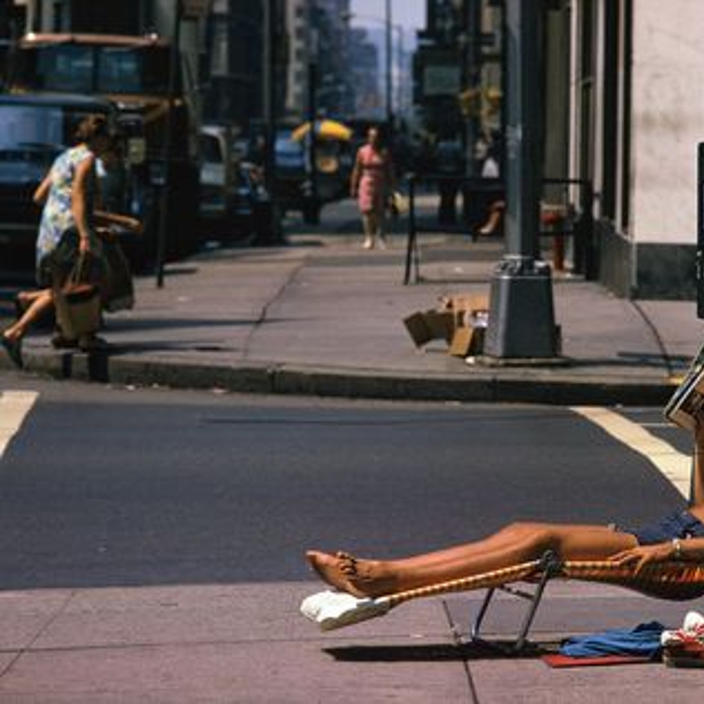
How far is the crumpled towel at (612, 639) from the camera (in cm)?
807.8
